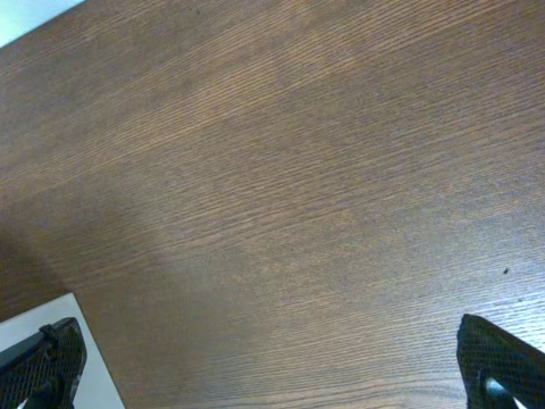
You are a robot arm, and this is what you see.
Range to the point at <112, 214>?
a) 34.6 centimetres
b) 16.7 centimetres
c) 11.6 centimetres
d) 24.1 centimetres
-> a
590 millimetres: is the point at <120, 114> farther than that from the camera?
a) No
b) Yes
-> a
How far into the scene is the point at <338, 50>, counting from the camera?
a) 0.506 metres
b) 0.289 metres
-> b
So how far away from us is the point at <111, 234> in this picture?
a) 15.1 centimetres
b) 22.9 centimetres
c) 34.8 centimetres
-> c
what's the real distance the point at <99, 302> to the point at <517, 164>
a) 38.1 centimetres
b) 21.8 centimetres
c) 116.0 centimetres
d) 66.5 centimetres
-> a
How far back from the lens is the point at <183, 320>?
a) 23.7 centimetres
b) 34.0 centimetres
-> b
